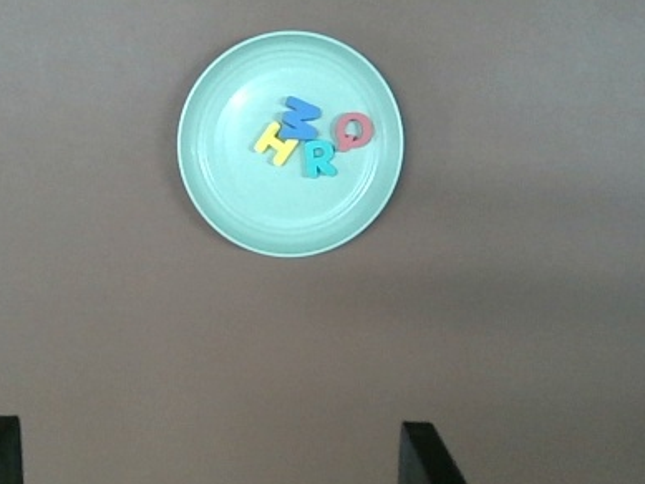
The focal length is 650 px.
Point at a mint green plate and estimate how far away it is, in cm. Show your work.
Pixel: (274, 211)
Opposite edges: (178, 144), (402, 144)
Span in pixels = 402 - 178 = 224 px
Real span: about 19.9 cm
Distance from the camera = focal length * real span / span in pixels = 650 * 19.9 / 224 = 57.7 cm
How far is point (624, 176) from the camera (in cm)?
59.5
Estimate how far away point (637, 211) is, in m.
0.60
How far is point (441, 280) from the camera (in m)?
0.61
